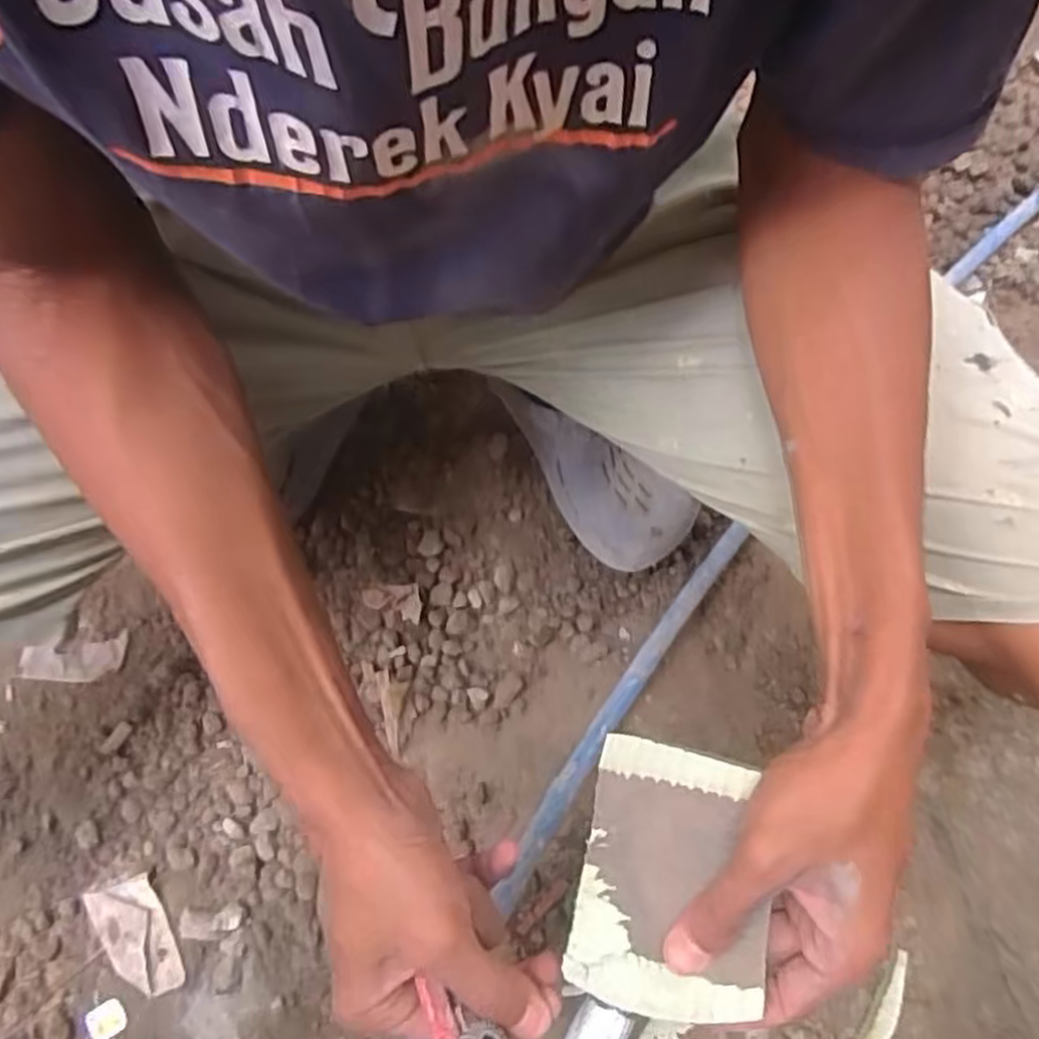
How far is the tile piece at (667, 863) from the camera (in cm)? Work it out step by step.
Endpoints: (665, 743), (665, 1025)
Real size ≈ 12.2 cm
Apparent size = 1025 - 743 = 282 px
Focal length ≈ 790 px
Distance = focal length * real size / apparent size = 790 * 12.2 / 282 = 34.2 cm
